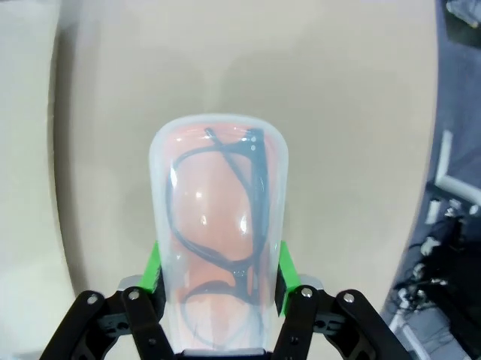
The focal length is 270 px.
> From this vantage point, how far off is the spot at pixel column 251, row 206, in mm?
127
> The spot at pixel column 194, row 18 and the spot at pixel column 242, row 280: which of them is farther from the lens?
spot at pixel column 194, row 18
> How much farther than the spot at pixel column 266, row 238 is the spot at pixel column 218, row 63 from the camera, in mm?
60
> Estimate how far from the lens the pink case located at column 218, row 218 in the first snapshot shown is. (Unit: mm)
127
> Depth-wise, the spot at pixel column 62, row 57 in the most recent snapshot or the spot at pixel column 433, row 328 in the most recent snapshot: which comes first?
spot at pixel column 62, row 57 in the most recent snapshot
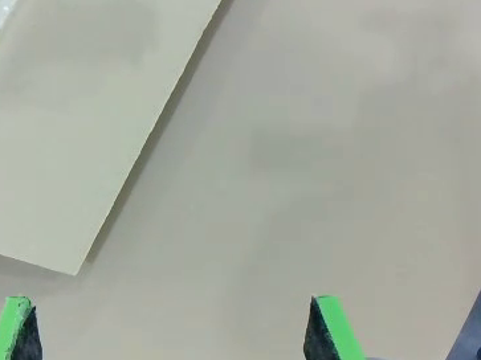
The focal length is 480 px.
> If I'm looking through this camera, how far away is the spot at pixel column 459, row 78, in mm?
402
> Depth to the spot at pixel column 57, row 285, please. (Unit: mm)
359
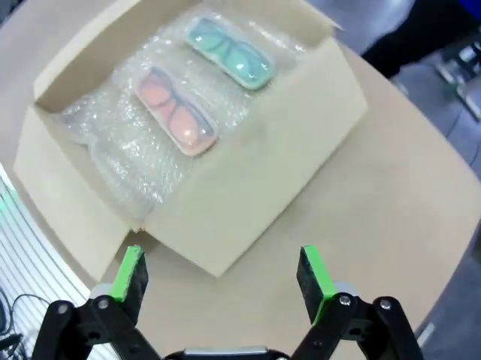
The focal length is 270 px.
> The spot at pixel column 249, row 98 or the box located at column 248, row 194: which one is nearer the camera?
box located at column 248, row 194
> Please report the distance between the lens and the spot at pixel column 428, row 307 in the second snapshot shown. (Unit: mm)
401
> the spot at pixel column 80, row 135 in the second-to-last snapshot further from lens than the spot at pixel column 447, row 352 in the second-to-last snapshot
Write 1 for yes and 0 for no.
0
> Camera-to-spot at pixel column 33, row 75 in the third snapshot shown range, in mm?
411
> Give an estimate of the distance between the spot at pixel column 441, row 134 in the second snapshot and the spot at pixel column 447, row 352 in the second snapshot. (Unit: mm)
203
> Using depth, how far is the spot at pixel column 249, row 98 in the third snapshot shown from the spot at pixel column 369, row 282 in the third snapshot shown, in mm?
332
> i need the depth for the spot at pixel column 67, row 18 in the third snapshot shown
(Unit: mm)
428
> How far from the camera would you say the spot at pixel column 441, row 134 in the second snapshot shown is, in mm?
400
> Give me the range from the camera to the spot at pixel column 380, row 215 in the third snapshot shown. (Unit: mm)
379
